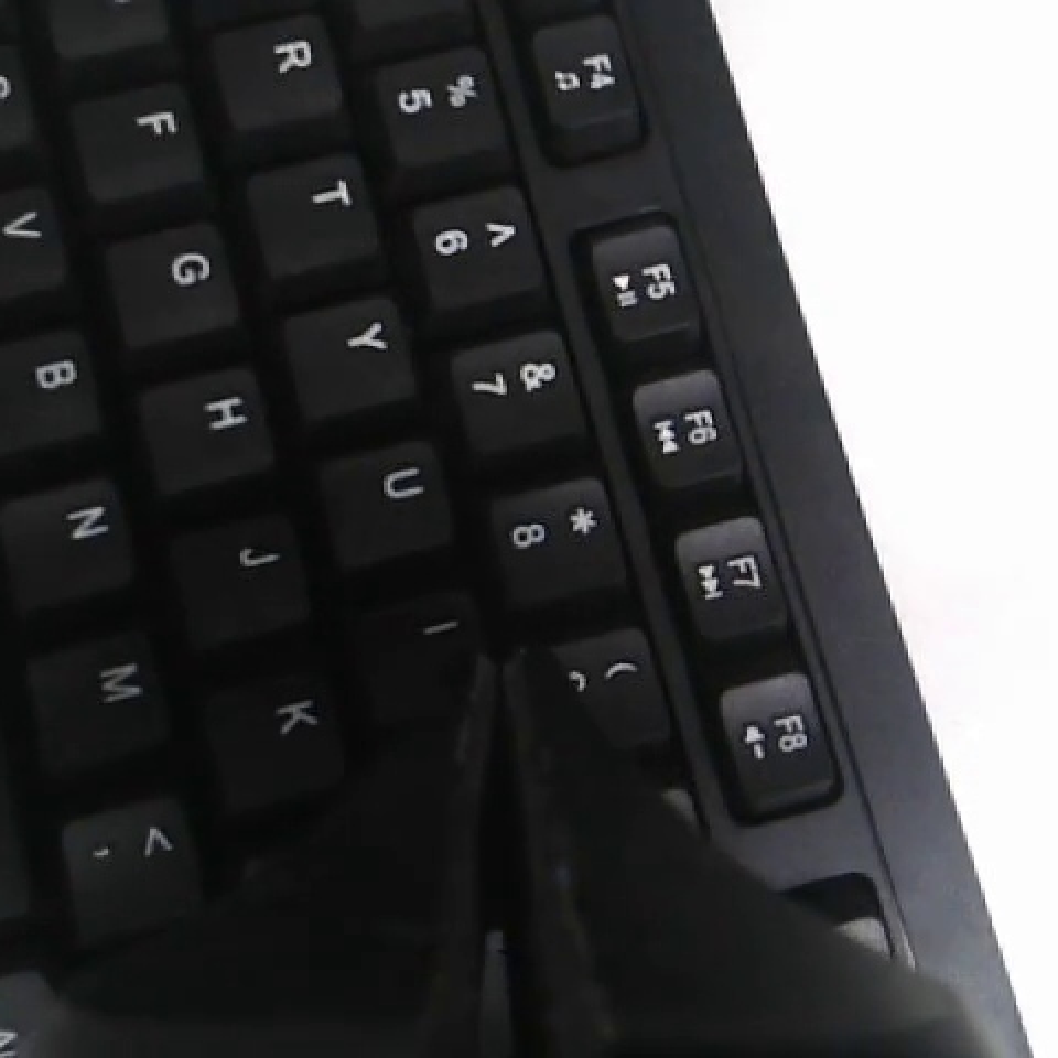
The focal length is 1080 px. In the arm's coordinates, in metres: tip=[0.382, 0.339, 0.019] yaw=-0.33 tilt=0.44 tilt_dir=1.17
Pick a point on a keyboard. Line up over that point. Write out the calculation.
Keyboard: at (179, 289)
Where the gripper would land: (492, 777)
Offset right in the picture ≈ -0.039 m
Offset up in the picture ≈ 0.058 m
Picture right, in the arm's axes = (cos(yaw), sin(yaw)) = (cos(-0.33), sin(-0.33)) = (0.946, -0.324)
Picture up, in the arm's axes = (-sin(yaw), cos(yaw)) = (0.324, 0.946)
Move = offset right * picture right + offset up * picture up = -0.039 * (0.946, -0.324) + 0.058 * (0.324, 0.946) = (-0.018, 0.068) m
New position = tip + move = (0.382, 0.339) + (-0.018, 0.068) = (0.364, 0.407) m
Distance to move = sqrt((-0.018)^2 + 0.068^2) = 0.070 m
Already lined up (within 0.02 m)? 0.070 >= 0.02, so no
